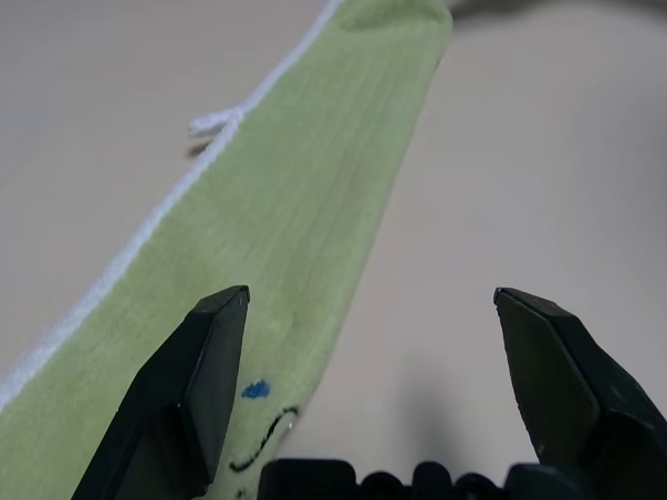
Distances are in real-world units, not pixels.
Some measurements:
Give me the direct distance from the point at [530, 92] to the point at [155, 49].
Around 33.4 cm.

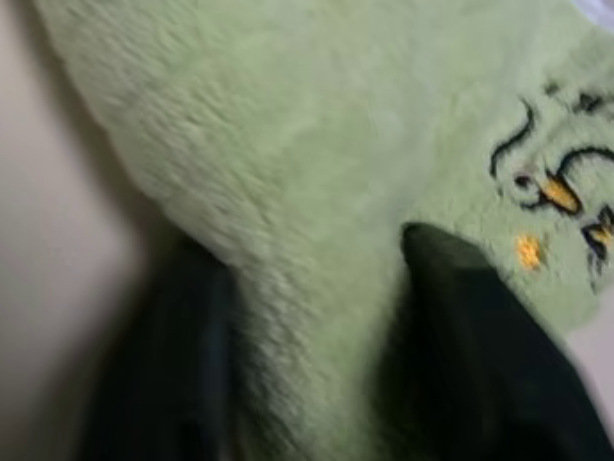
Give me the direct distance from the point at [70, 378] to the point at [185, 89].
Around 4.9 cm.

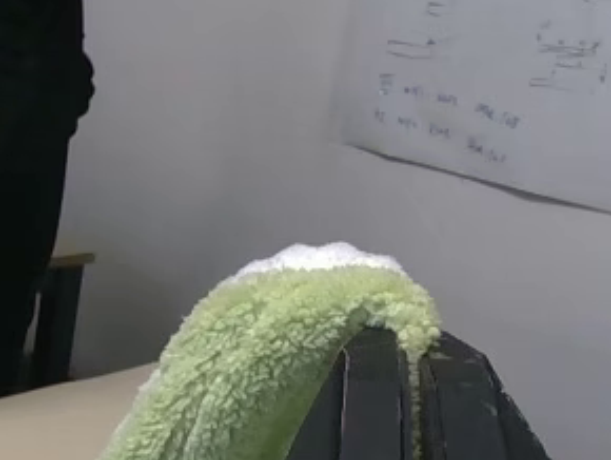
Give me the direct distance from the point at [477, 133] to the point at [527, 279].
Around 28.6 cm.

